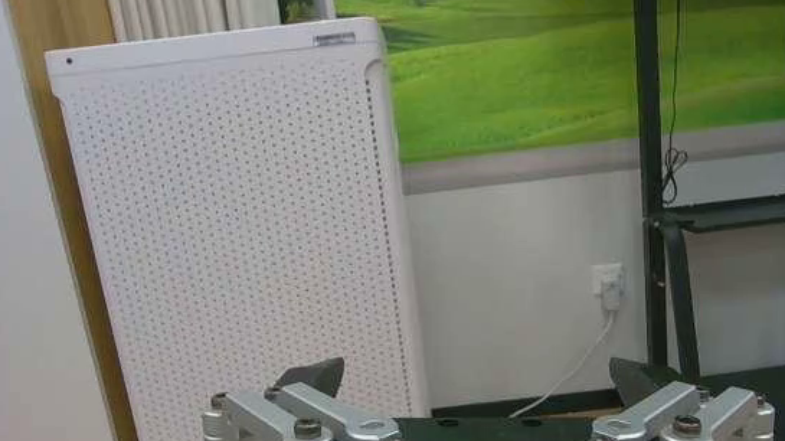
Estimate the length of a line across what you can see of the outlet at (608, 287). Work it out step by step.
Physical size ≈ 12.5 cm
Edge pixels: (608, 264), (608, 309)
Size in pixels = 309 - 264 = 45 px
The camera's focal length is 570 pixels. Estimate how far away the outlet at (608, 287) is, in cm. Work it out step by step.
Distance = focal length * physical size / size in pixels = 570 * 12.5 / 45 = 158.3 cm
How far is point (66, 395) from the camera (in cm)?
109.4
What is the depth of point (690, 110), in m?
1.509
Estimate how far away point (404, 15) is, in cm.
144.5
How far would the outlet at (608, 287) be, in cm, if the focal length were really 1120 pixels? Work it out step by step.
Distance = focal length * physical size / size in pixels = 1120 * 12.5 / 45 = 311.1 cm
